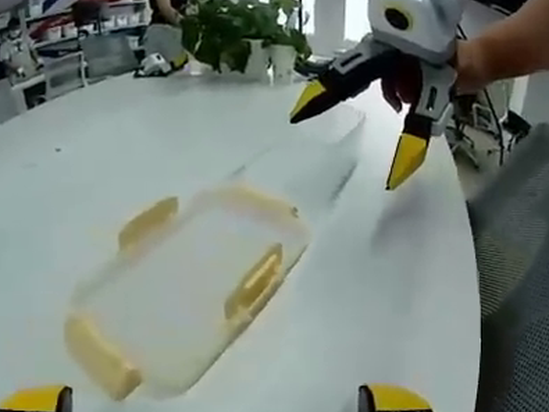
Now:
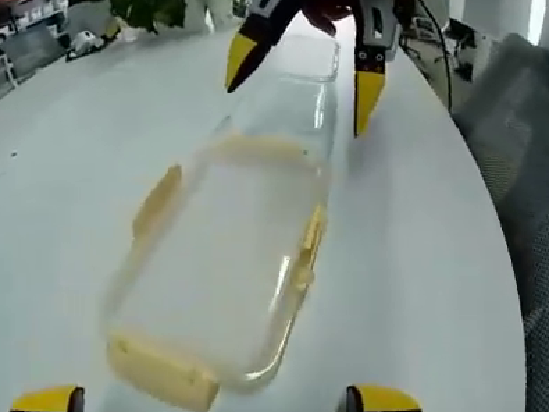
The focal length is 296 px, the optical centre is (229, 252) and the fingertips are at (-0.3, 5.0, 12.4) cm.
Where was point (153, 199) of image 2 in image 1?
[142, 220]
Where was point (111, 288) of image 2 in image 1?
[84, 284]
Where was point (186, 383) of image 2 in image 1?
[111, 367]
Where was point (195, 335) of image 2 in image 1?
[138, 336]
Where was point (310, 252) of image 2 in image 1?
[255, 294]
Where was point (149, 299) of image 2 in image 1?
[112, 299]
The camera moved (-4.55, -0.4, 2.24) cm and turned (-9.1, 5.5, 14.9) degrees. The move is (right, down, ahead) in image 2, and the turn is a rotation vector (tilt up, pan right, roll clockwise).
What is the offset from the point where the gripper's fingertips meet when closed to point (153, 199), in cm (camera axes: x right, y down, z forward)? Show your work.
Same point in image 1: (142, 220)
Lens distortion: small
Corrected for the turn = (142, 220) rotated by (9.1, -5.5, -14.9) degrees = (96, 199)
Shift in x = 96 - 153 = -57 px
Pixels from centre = 96 - 229 = -133 px
Depth = (focal length * move right - pixels from centre * move ahead) / shift = (296 * (-4.55) - (-133) * 2.24) / (-57) = (-1346.8 - (-297.92)) / (-57) = -1048.88 / (-57) = 18.4 cm
Right of the camera ~ -4.9 cm
Down from the camera ~ -3.4 cm
Offset = (right, down, depth) - fingertips = (-4.9, -3.4, 18.4) - (-0.3, 5.0, 12.4) = (-4.6, -8.4, 6.0) cm
Between the fingers? no
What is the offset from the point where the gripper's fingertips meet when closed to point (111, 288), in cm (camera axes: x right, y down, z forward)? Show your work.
Same point in image 1: (84, 284)
Lens distortion: too large to triangulate
Depth by eye ~ 18.1 cm
Right of the camera ~ -7.6 cm
Down from the camera ~ 2.4 cm
Offset = (right, down, depth) - fingertips = (-7.6, 2.4, 18.1) - (-0.3, 5.0, 12.4) = (-7.3, -2.6, 5.7) cm
Between the fingers? no
